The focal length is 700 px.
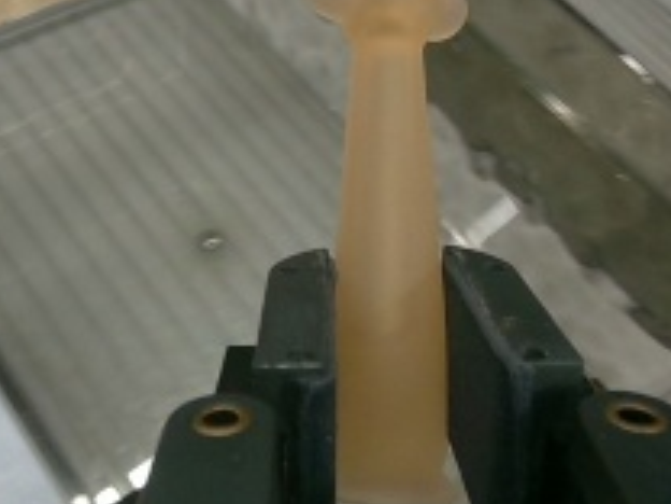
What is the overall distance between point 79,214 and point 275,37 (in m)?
0.110

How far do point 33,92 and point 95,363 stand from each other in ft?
0.364

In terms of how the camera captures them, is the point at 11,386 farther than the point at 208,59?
No

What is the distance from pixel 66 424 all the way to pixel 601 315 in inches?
7.00

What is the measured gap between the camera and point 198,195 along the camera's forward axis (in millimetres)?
246

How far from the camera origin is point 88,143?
250 millimetres

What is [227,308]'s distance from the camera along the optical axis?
226 millimetres

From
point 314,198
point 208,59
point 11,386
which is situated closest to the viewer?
point 11,386

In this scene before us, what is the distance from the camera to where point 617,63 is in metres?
0.207

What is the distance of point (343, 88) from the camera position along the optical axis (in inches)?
10.73

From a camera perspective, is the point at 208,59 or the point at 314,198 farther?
the point at 208,59

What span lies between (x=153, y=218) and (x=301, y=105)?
7.6cm

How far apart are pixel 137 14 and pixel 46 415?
16.6 centimetres

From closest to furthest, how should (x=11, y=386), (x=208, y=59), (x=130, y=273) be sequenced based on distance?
(x=11, y=386) < (x=130, y=273) < (x=208, y=59)

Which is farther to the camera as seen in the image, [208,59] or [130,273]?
[208,59]

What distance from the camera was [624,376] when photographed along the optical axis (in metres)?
0.235

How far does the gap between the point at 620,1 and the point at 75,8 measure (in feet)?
0.825

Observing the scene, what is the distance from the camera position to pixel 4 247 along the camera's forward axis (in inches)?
8.80

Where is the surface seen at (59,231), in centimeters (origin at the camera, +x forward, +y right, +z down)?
(23.0, -9.1, -0.7)

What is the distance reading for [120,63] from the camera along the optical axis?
0.271 m

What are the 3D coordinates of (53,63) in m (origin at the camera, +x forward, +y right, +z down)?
(0.265, -0.107, -0.072)

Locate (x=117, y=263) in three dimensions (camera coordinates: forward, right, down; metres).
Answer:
(0.228, -0.071, 0.004)

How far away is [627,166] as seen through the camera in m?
0.223
